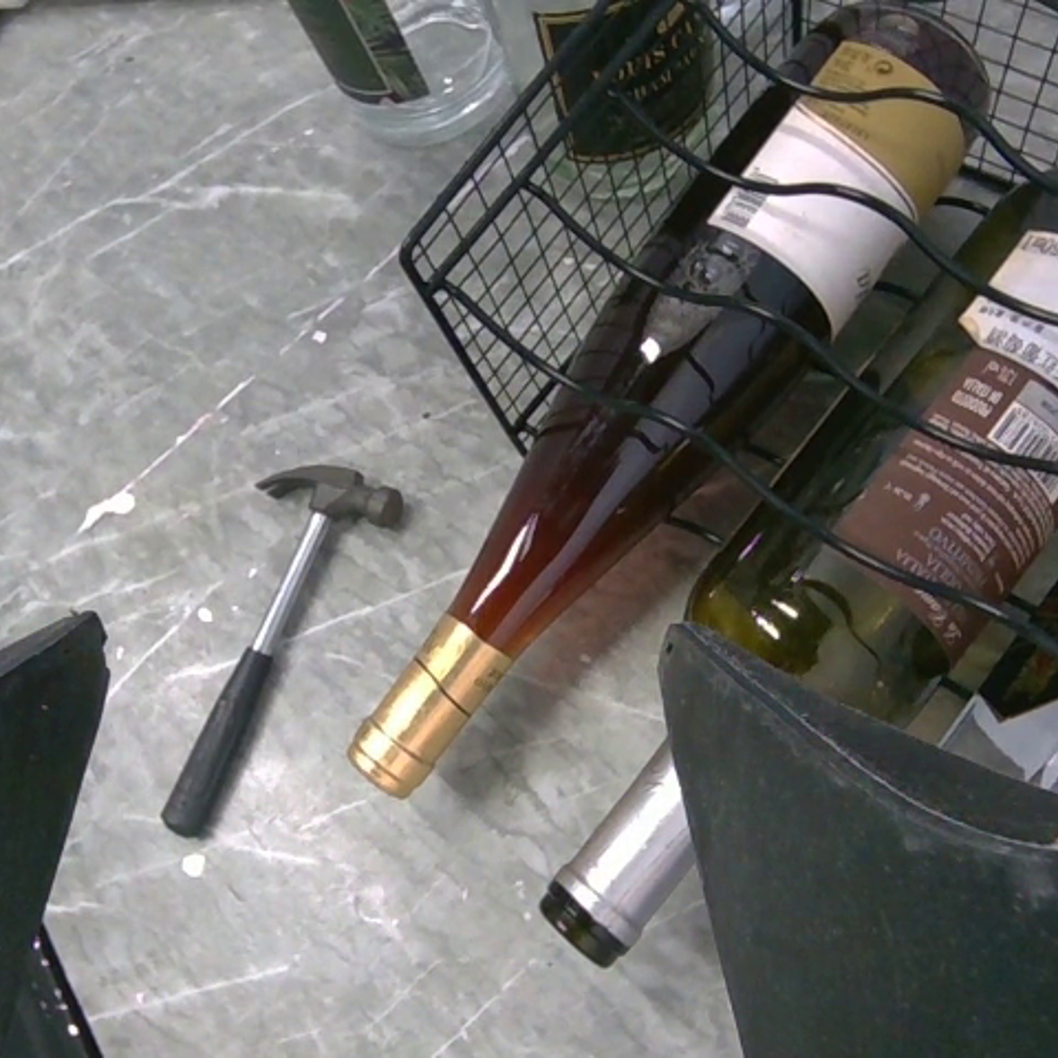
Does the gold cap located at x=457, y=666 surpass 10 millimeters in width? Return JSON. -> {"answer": true}
